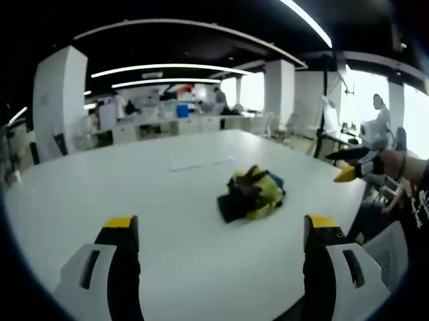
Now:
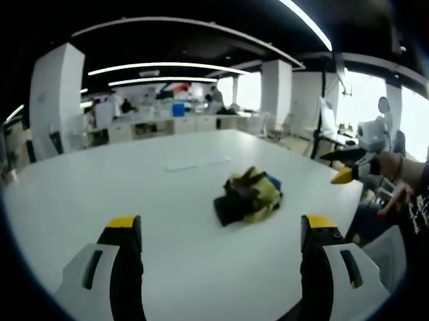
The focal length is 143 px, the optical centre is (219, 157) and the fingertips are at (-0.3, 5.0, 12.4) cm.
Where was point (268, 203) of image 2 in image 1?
[270, 201]
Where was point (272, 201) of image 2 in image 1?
[274, 199]
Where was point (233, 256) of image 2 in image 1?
[235, 253]
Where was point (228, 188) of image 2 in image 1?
[231, 186]
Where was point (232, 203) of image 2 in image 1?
[235, 201]
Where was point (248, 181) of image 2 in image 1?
[251, 179]
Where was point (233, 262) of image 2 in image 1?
[235, 258]
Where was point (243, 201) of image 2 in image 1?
[246, 199]
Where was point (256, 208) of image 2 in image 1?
[258, 206]
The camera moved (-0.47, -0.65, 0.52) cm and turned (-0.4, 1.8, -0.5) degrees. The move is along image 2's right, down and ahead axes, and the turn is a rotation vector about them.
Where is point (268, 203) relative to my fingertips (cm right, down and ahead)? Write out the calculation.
In image 1: (270, 201)
Lens distortion: small
With the camera's turn undone = (270, 201) rotated by (0.4, -1.8, 0.5) degrees = (265, 200)
Disparity in x = 265 - 268 = -3 px, too small to triangulate
Depth ≈ 33.6 cm
Right of the camera ≈ 12.4 cm
Down from the camera ≈ 11.9 cm
From the fingertips = (right, down, depth) - fingertips = (12.4, 11.9, 33.6) - (-0.3, 5.0, 12.4) = (12.7, 6.9, 21.2) cm
Between the fingers? no
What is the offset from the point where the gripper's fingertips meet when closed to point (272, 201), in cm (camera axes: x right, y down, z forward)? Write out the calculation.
In image 1: (274, 199)
Lens distortion: small
With the camera's turn undone = (274, 199) rotated by (0.4, -1.8, 0.5) degrees = (268, 198)
Disparity in x = 268 - 272 = -4 px, too small to triangulate
Depth ≈ 34.0 cm
Right of the camera ≈ 13.7 cm
Down from the camera ≈ 11.5 cm
From the fingertips = (right, down, depth) - fingertips = (13.7, 11.5, 34.0) - (-0.3, 5.0, 12.4) = (14.0, 6.5, 21.6) cm
Between the fingers? no
